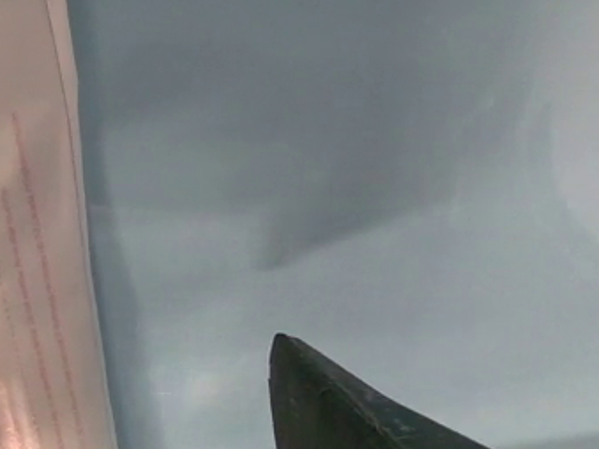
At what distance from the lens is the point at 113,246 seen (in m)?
0.157

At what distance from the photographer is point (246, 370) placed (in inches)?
7.14

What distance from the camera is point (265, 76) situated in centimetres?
14.7

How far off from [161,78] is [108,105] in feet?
0.037

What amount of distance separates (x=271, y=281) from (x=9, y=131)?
69 mm

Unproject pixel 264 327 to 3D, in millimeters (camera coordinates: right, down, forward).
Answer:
(-8, 24, 176)

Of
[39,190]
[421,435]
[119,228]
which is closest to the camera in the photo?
[421,435]

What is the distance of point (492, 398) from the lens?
203mm

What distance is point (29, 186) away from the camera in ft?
0.425

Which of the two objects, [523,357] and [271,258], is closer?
[271,258]

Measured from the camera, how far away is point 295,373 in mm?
129

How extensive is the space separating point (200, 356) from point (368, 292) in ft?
0.133

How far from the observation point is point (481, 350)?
19.4cm

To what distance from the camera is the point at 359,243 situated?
170 millimetres

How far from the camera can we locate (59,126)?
0.130 metres

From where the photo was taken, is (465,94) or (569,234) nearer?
(465,94)

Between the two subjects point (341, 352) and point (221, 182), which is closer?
point (221, 182)

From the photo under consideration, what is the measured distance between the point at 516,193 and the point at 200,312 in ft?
0.232

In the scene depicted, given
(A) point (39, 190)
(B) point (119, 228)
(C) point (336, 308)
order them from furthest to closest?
(C) point (336, 308) → (B) point (119, 228) → (A) point (39, 190)

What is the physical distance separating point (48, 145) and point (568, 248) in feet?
0.380

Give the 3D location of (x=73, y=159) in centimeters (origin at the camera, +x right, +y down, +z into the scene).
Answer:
(-4.1, -1.2, 13.5)

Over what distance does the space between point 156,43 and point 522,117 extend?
7.4 centimetres

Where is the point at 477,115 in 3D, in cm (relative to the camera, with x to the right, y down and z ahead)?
(3.3, -2.1, 16.2)
